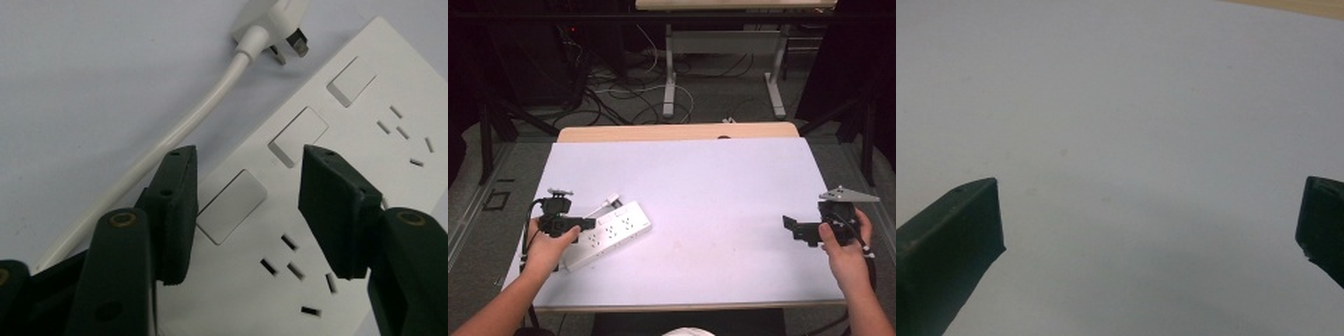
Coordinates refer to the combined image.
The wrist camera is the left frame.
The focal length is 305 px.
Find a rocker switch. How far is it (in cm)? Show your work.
Location: (231, 206)
Edges: (204, 233), (257, 181)
Apparent span = √((257 − 204)² + (233 − 181)²) = 74 px
Real span ≈ 2.9 cm
Depth = focal length × real span / apparent span = 305 × 2.9 / 74 = 12.0 cm
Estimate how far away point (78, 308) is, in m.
0.049
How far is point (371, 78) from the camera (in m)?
0.151
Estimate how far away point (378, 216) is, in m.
0.075
